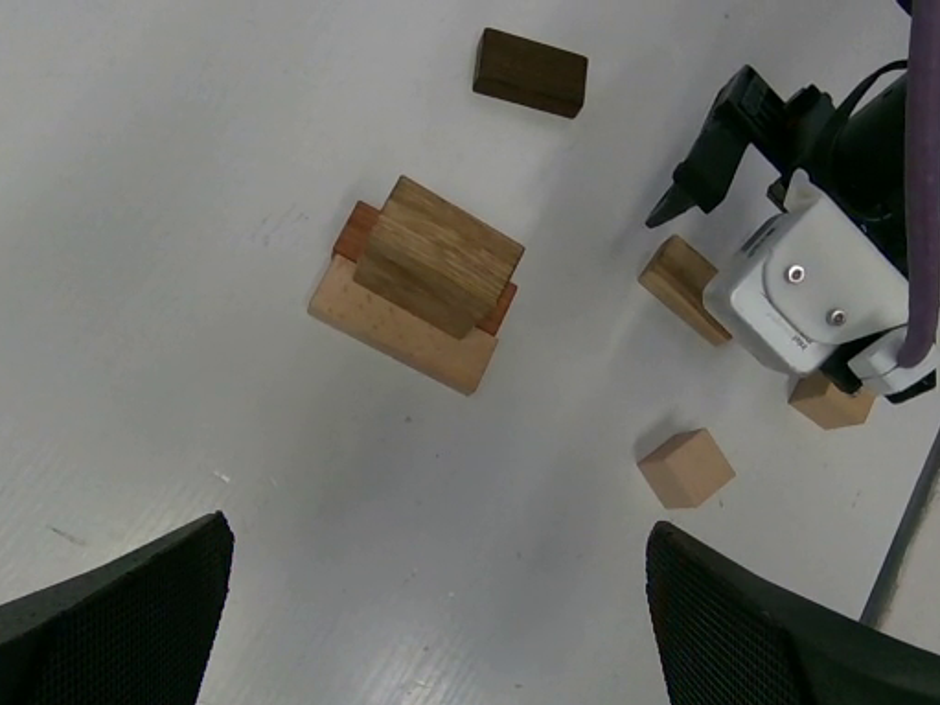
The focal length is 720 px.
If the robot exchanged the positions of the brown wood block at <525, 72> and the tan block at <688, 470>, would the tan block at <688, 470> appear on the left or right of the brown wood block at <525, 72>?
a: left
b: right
a
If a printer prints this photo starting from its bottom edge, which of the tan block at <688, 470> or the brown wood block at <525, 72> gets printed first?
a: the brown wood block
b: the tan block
b
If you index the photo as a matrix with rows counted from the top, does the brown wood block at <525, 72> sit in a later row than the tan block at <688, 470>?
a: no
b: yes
a
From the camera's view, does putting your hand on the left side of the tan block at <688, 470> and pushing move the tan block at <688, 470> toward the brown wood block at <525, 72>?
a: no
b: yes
a
